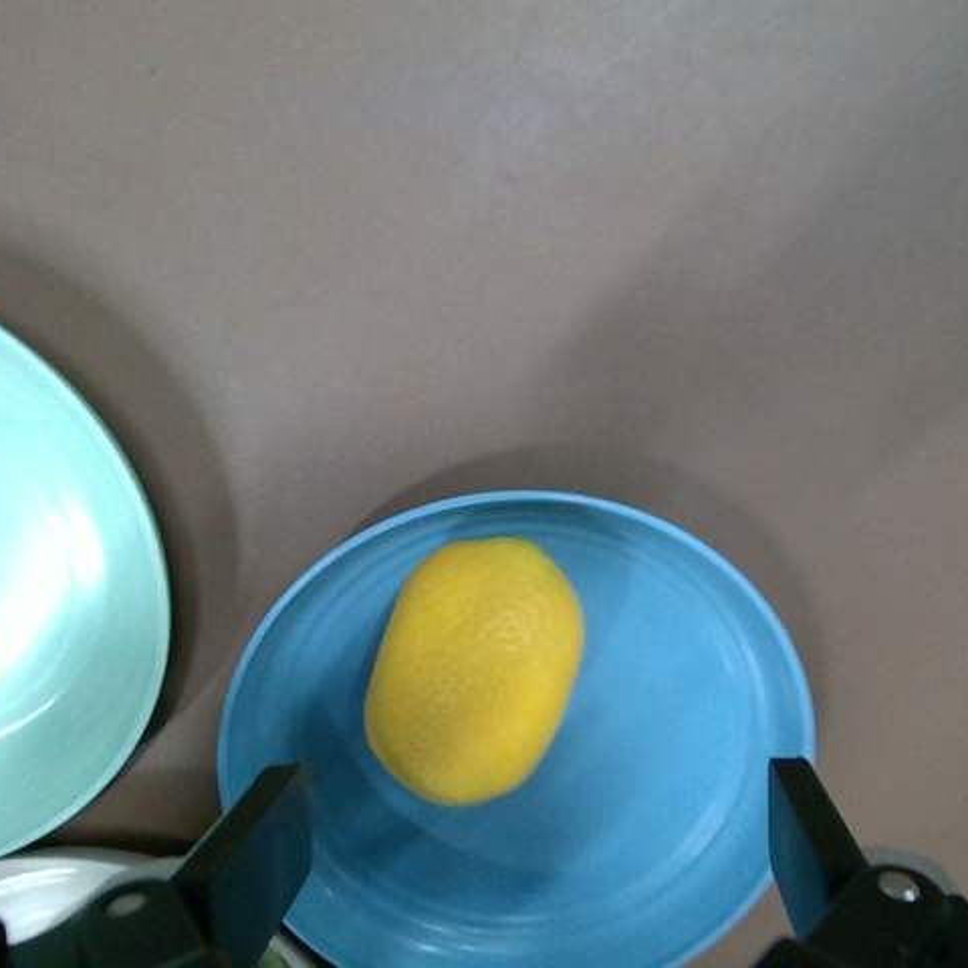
approach-axis distance from the fingertips to the blue plate at (688, 706): 0.11 meters
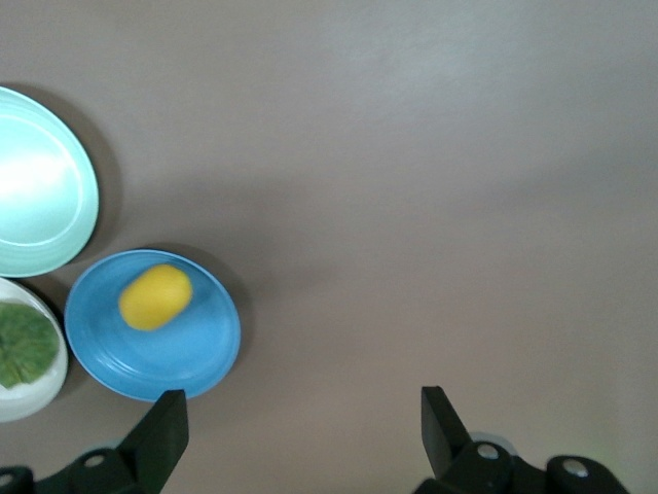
approach-axis distance from the fingertips to the green plate at (52, 206): 0.28 meters
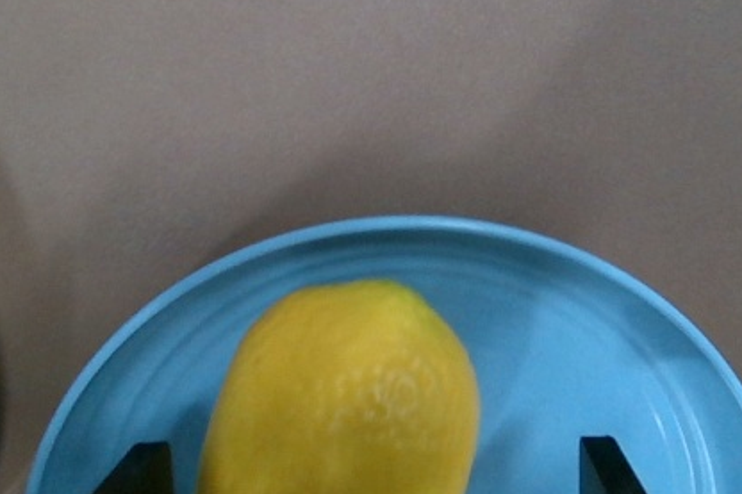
approach-axis distance from the fingertips to the blue plate at (634, 357): 0.02 meters
